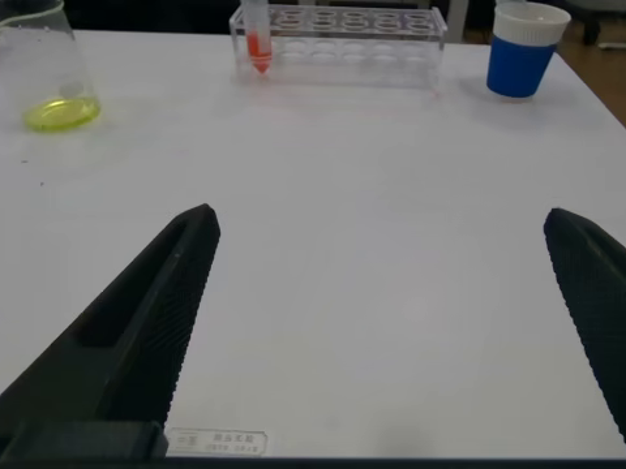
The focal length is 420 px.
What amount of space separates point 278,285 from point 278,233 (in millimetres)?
52

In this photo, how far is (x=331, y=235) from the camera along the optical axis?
32.8 centimetres

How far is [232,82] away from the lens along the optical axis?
1.725 feet

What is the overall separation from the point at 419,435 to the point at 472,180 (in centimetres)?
23.8

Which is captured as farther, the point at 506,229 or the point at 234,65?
the point at 234,65

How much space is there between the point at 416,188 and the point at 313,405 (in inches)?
8.35

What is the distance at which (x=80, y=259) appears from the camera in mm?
318

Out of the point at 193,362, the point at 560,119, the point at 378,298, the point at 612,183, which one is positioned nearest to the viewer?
the point at 193,362

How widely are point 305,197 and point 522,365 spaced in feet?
0.686

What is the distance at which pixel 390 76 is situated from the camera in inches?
20.82

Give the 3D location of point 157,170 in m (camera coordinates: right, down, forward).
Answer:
(-0.140, -0.058, 0.396)

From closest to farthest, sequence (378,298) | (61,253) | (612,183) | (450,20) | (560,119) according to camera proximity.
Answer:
(378,298), (61,253), (612,183), (560,119), (450,20)

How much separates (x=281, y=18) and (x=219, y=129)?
0.196 metres

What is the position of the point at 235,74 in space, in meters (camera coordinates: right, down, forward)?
(-0.096, -0.201, 0.544)

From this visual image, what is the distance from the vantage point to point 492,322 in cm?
26.5

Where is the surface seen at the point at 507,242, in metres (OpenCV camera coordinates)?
(0.151, 0.007, 0.316)

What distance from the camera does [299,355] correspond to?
0.836 ft

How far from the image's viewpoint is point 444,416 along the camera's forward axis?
0.734 feet

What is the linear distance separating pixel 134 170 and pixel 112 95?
0.531ft

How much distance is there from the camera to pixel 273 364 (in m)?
0.251

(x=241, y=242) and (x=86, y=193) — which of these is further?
(x=86, y=193)

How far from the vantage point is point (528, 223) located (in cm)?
33.1

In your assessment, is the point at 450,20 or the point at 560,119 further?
the point at 450,20
